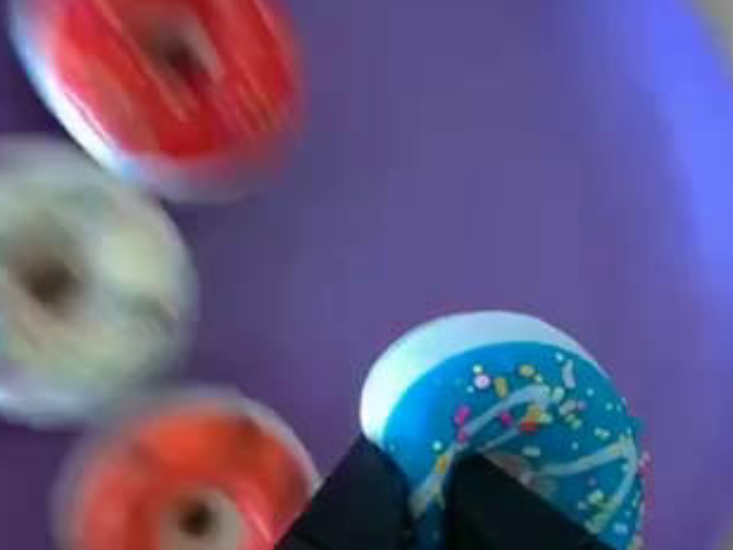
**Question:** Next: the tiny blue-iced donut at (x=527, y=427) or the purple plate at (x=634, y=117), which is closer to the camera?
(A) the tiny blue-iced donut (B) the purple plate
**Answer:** A

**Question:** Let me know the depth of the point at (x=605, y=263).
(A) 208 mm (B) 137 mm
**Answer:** A

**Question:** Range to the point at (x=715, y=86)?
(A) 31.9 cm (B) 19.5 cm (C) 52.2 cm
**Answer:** B

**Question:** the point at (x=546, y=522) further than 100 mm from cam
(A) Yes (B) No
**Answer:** B

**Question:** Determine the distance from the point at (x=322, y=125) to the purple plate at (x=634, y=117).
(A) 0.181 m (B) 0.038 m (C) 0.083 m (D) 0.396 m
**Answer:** C

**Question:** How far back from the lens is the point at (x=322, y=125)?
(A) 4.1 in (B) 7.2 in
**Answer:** B

